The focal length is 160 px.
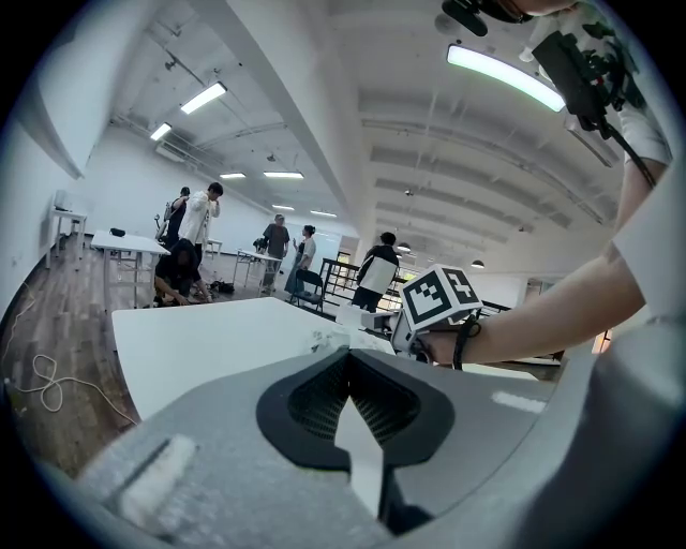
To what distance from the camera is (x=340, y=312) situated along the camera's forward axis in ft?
1.389

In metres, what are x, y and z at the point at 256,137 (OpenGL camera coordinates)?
(-2.064, 3.146, -2.865)

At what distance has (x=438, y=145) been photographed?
7.329 ft

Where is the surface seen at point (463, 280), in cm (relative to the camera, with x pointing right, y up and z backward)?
(15.9, -1.2, -18.9)

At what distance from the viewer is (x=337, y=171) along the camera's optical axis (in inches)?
79.37

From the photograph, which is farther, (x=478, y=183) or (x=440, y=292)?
(x=478, y=183)

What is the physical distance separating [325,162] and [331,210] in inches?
144.80

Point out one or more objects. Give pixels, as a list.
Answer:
- pack (359, 318)

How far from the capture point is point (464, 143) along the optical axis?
5.524 ft

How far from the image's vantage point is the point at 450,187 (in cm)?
343.8

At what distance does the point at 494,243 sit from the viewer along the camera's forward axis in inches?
176.80

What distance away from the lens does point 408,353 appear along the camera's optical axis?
19.4 cm

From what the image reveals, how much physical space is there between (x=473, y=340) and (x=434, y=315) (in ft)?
0.208

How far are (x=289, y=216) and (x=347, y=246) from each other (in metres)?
2.489

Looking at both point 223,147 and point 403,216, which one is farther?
point 403,216

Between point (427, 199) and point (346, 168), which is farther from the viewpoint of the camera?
point (427, 199)

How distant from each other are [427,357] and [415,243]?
6.100 meters

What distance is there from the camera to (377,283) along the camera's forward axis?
214.4 cm
